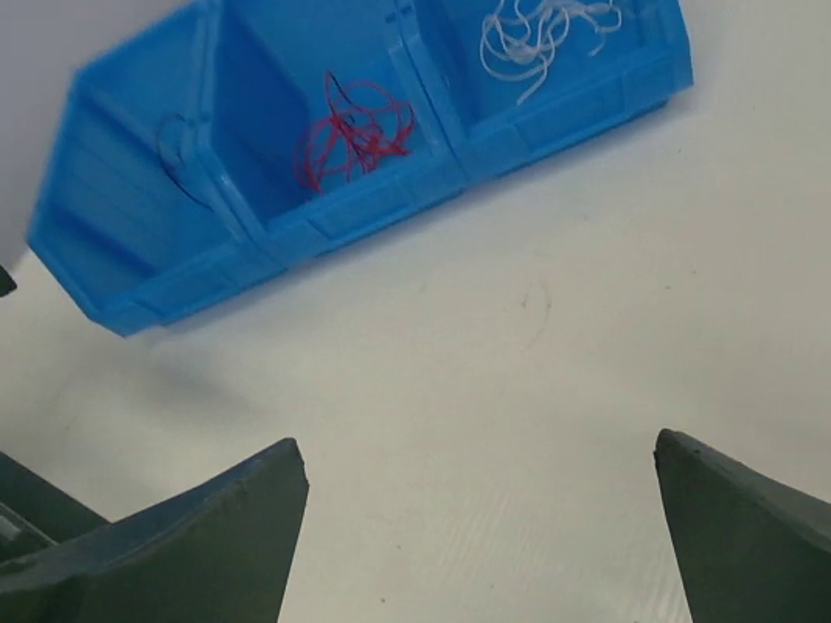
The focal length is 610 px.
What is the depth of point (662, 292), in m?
0.344
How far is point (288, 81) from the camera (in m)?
0.533
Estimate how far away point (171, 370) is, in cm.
47.6
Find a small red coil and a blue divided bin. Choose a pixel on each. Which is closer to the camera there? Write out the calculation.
Small red coil: pixel (351, 132), depth ~ 51.3 cm
Blue divided bin: pixel (589, 93), depth ~ 36.2 cm
Compare the depths: 36.2 < 51.3
Closer to the camera: blue divided bin
